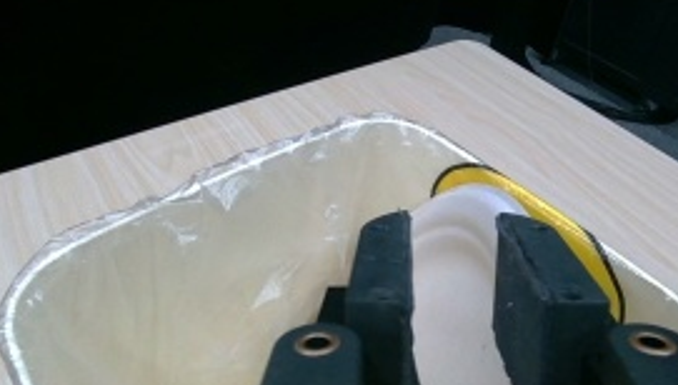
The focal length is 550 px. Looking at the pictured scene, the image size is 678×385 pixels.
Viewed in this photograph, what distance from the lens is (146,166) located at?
43.6 centimetres

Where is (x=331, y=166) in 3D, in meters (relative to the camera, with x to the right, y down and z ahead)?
(-0.002, -0.010, 0.220)

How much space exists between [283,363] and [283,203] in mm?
147

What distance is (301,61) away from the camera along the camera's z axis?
1.370 metres

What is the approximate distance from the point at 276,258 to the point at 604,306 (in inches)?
6.52

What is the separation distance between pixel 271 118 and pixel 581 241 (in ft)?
1.145

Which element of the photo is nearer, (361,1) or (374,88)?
(374,88)

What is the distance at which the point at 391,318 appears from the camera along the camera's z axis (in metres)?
0.074

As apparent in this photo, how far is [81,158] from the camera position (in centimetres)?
44.4

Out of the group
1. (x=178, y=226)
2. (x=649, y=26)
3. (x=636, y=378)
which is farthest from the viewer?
(x=649, y=26)

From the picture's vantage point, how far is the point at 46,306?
168mm

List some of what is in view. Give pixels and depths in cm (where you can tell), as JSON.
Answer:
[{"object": "yellow-rimmed plate", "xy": [536, 201], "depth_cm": 18.8}, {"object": "white plate", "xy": [444, 211]}]

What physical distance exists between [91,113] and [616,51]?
1.430 m

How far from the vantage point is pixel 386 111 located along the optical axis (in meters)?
0.495

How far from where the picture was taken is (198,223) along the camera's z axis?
19.3 centimetres

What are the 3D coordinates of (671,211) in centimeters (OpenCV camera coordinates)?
(25.6, 1.4, 39.0)

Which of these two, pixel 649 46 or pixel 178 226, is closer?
pixel 178 226

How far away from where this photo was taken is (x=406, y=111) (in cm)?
49.5
